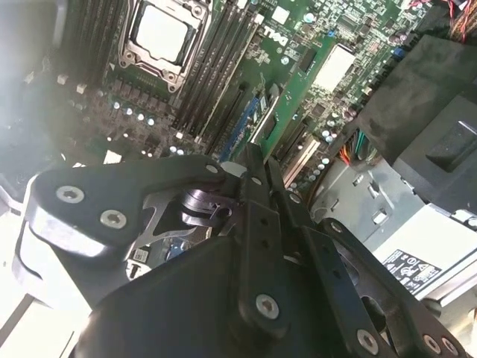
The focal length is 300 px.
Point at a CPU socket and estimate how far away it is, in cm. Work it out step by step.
Pixel: (165, 31)
Edges: (125, 28), (197, 50)
Size in pixels = √((197 − 125)² + (50 − 28)²) = 75 px
Physical size ≈ 7.4 cm
Depth = focal length × physical size ÷ size in pixels = 300 × 7.4 ÷ 75 = 29.6 cm
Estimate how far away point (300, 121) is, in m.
0.34
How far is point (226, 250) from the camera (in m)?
0.09
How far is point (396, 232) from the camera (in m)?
0.23
